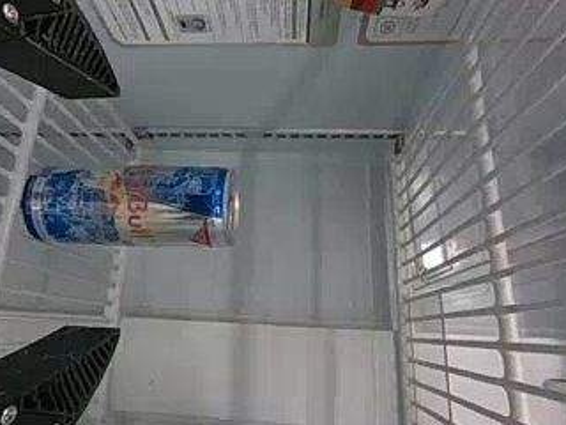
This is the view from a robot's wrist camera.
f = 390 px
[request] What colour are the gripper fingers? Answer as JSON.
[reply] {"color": "black"}
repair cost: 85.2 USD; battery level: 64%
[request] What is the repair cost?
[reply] The repair cost is 85.2 USD.
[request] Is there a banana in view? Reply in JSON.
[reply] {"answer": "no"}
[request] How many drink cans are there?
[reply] There is one drink can.
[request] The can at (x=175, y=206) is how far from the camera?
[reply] 227 millimetres.
